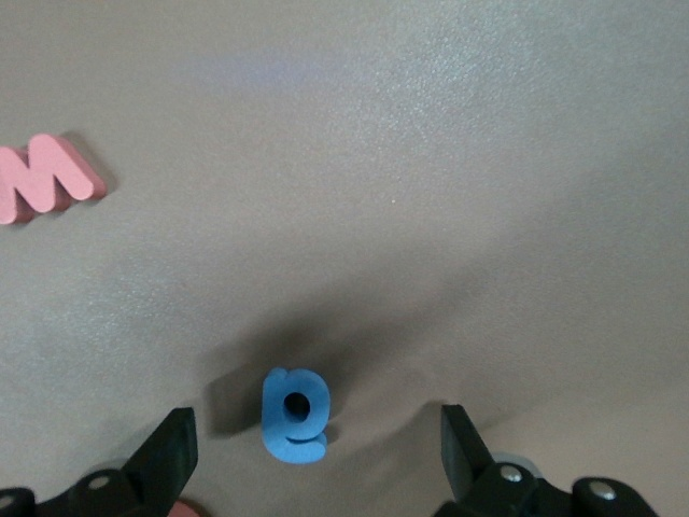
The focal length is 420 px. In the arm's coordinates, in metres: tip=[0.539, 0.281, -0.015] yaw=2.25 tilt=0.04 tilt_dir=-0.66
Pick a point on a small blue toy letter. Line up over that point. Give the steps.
Small blue toy letter: pixel (295, 415)
Going straight down, the gripper lands at: (319, 411)
Gap right in the picture ≈ -0.008 m
Gap up in the picture ≈ 0.005 m
Picture right, in the arm's axes = (cos(yaw), sin(yaw)) = (cos(2.25), sin(2.25)) = (-0.628, 0.778)
Picture up, in the arm's axes = (-sin(yaw), cos(yaw)) = (-0.778, -0.628)
Move = gap right * picture right + gap up * picture up = -0.008 * (-0.628, 0.778) + 0.005 * (-0.778, -0.628) = (0.001, -0.009) m
Target = tip + move = (0.539, 0.281) + (0.001, -0.009) = (0.540, 0.272) m
Length of the move = sqrt(0.001^2 + (-0.009)^2) = 0.009 m
Already lined up (within 0.02 m)? 0.009 < 0.02, so yes
